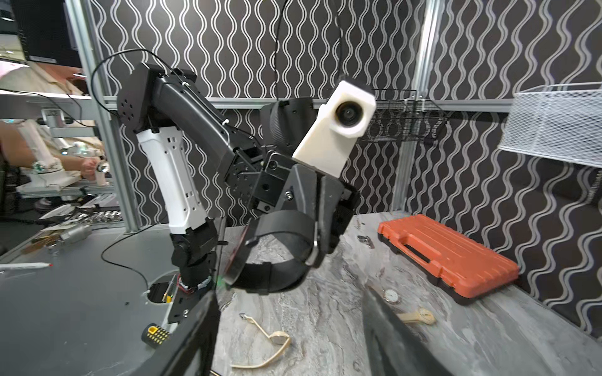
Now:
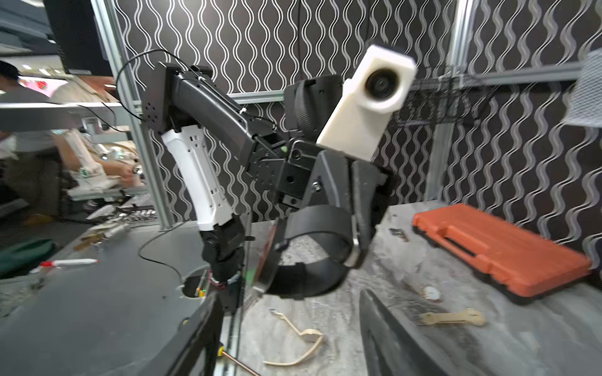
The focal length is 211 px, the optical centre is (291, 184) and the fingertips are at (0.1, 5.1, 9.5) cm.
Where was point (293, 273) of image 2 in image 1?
[260, 270]
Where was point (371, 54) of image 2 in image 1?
[341, 89]
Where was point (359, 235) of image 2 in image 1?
[319, 238]
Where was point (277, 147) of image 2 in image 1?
[256, 161]
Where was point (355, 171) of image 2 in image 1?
[323, 185]
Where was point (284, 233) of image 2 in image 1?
[254, 231]
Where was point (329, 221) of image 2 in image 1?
[295, 224]
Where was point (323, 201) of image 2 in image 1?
[293, 207]
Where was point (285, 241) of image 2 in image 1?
[255, 238]
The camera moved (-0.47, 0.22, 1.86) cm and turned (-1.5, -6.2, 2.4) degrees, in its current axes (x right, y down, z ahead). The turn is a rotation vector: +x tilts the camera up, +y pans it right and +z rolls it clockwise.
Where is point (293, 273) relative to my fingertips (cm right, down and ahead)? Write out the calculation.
Match in image 1: (260, 270)
Lens distortion: small
Without the rotation = (260, 270) rotated by (1.5, 6.2, -2.4) degrees = (287, 264)
Shift in y = 264 - 273 = -9 px, too small to triangulate
Depth by eye: about 13.2 cm
Right of the camera: about 0.1 cm
Down from the camera: about 5.2 cm
From the fingertips = (right, down, depth) - fingertips = (0.1, 5.2, 13.2) - (0.1, 5.1, 9.5) = (0.0, 0.1, 3.7) cm
Between the fingers? no
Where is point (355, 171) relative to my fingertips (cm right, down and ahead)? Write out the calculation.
Match in image 1: (323, 185)
Lens distortion: small, but non-square pixels can throw off triangulation
Depth by eye: about 16.5 cm
Right of the camera = (x - centre x) * depth / focal length = (355 - 291) * 16.5 / 211 = 5.0 cm
Down from the camera = (y - centre y) * depth / focal length = (171 - 184) * 16.5 / 211 = -1.0 cm
From the fingertips = (right, down, depth) - fingertips = (5.0, -1.0, 16.5) - (0.1, 5.1, 9.5) = (4.9, -6.1, 7.0) cm
Between the fingers? no
